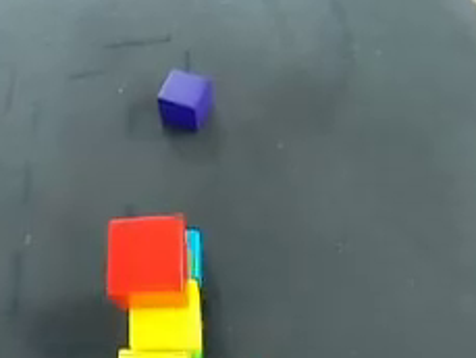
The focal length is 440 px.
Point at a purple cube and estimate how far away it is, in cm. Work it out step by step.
Position in the image: (186, 94)
Edges: (178, 128), (192, 73)
Span in pixels = sqrt((192 - 178)**2 + (128 - 73)**2) = 57 px
Physical span ~ 4.3 cm
Depth = focal length * physical span / span in pixels = 440 * 4.3 / 57 = 33.2 cm
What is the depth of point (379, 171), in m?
0.312
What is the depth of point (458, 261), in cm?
28.2
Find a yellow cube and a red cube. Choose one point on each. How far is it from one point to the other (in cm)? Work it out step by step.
Yellow cube: pixel (159, 329), depth ~ 18.7 cm
Red cube: pixel (148, 250), depth ~ 16.9 cm
Gap in the image plane ~ 3.5 cm
Depth gap = 18.7 - 16.9 = 1.8 cm
Straight-line distance = sqrt(gap in the image plane**2 + depth gap**2) = sqrt(3.5**2 + 1.8**2) = 3.9 cm
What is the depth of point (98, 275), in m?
0.294
